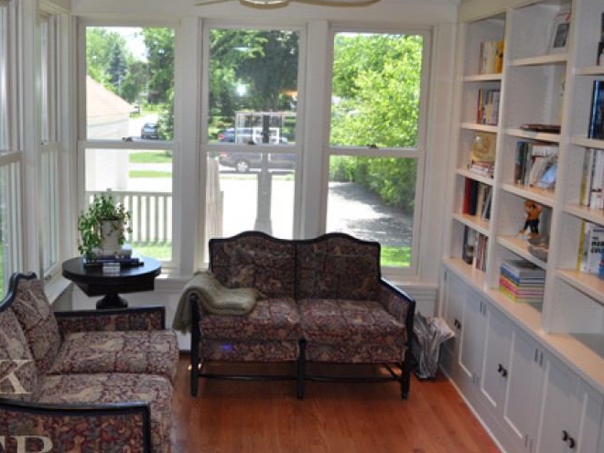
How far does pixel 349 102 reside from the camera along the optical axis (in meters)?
5.22

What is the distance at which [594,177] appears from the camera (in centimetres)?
345

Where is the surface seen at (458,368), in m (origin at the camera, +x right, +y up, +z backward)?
(1.04, -0.95, -4.84)

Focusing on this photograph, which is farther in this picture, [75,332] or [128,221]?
[128,221]

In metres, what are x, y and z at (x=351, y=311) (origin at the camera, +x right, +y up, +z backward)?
(0.32, -0.55, -4.62)

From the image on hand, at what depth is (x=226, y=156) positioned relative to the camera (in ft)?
17.1

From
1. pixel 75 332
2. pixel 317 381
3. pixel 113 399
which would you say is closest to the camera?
pixel 113 399

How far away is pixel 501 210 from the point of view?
436 centimetres

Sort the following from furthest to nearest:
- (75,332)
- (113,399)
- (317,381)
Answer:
(317,381)
(75,332)
(113,399)

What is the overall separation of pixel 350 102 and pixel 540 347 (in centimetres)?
235

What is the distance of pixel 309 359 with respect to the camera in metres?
4.48

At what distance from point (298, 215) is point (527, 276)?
5.92 feet

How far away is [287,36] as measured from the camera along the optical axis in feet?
16.7

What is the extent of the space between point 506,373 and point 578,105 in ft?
4.98

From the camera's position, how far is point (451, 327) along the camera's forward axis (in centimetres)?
500

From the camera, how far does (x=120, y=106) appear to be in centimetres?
512

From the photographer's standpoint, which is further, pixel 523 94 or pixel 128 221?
pixel 128 221

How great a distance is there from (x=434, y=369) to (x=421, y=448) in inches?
40.4

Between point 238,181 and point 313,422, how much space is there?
1.92 m

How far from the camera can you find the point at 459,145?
504 cm

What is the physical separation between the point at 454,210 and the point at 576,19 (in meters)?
1.92

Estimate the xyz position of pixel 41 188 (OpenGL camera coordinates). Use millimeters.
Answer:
(-1661, 240, -4369)
